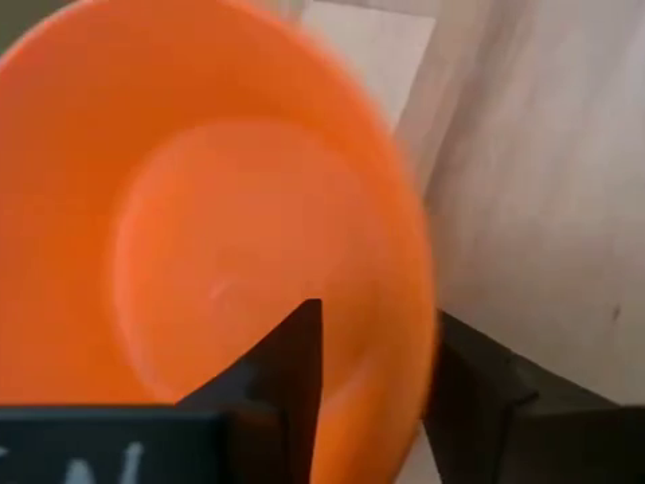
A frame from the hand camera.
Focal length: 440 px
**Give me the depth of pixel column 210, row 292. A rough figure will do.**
The camera is 12 cm from pixel column 210, row 292.

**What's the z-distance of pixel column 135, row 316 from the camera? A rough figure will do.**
About 12 cm from the camera.

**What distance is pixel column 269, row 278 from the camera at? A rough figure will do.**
Maybe 11 cm.

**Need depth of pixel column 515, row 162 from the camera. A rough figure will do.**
It's roughly 10 cm from the lens.

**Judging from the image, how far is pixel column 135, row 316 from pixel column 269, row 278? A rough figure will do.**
It comes to 4 cm.

